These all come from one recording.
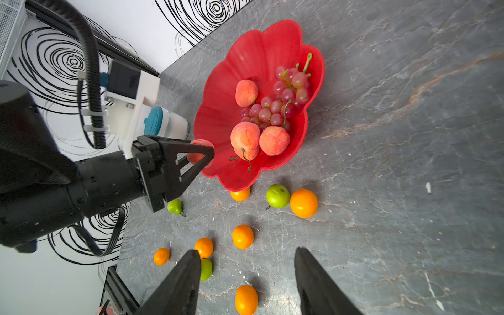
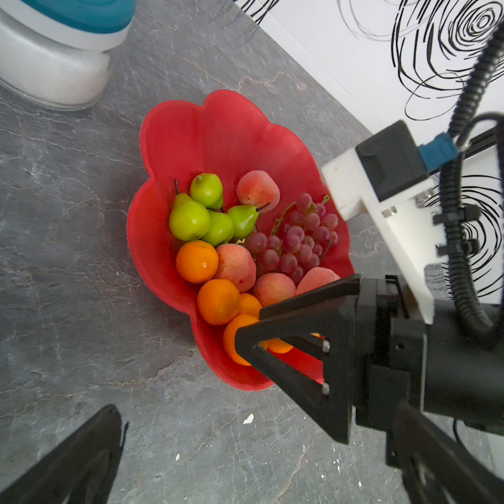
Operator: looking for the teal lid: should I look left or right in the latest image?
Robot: left
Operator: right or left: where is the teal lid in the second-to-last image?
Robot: left
